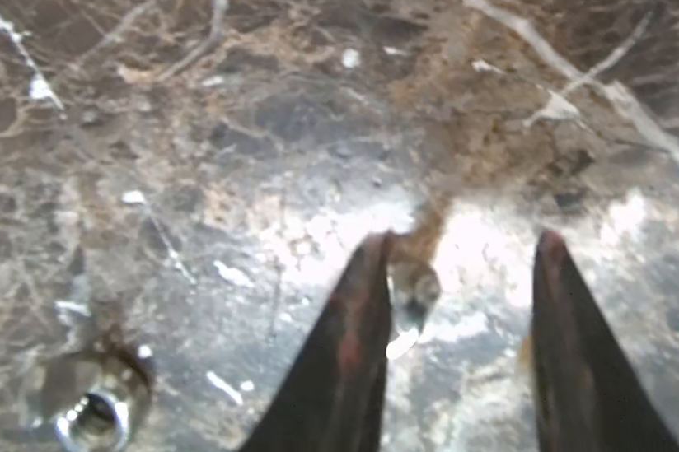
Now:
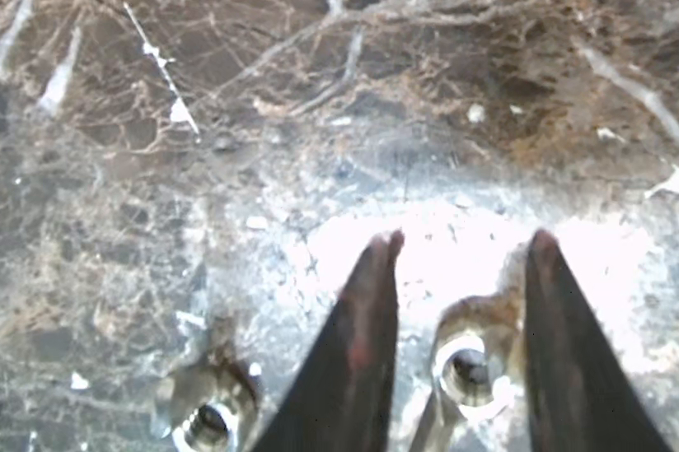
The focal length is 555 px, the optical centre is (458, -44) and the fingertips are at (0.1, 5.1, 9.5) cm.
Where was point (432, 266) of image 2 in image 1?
[319, 221]
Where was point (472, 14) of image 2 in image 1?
out of view
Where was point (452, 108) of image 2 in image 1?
[326, 55]
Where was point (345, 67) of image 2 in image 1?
[212, 23]
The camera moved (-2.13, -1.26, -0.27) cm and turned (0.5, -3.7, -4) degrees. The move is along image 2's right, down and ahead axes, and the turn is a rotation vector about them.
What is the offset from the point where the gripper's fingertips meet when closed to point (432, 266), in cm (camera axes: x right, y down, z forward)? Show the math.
Same point in image 1: (319, 221)
Lens distortion: small
Corrected for the turn = (319, 221) rotated by (-0.5, 3.7, 4) degrees = (338, 214)
Parallax in x = 338 - 432 = -94 px
Pixels from centre = 338 - 458 = -120 px
Depth = (focal length · move right - pixels from centre · move ahead) / parallax = (555 · (-2.13) - (-120) · (-0.27)) / (-94) = (-1182.15 - 32.4) / (-94) = -1214.55 / (-94) = 12.9 cm
Right of the camera ≈ -0.6 cm
Down from the camera ≈ 6.7 cm
From the fingertips = (right, down, depth) - fingertips = (-0.6, 6.7, 12.9) - (0.1, 5.1, 9.5) = (-0.7, 1.6, 3.4) cm
Would closing now pinch that exact spot? no
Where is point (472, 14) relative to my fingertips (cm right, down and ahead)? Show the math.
Same point in image 1: out of view, so can't triangulate
Depth ≈ 12.5 cm
Right of the camera = (x - centre x) · depth / focal length = (472 - 458) · 12.5 / 555 = 0.3 cm
Down from the camera = (y - centre y) · depth / focal length = (14 - (-44)) · 12.5 / 555 = 1.3 cm
From the fingertips = (right, down, depth) - fingertips = (0.3, 1.3, 12.5) - (0.1, 5.1, 9.5) = (0.2, -3.8, 3.0) cm
Would closing now pinch that exact spot? no
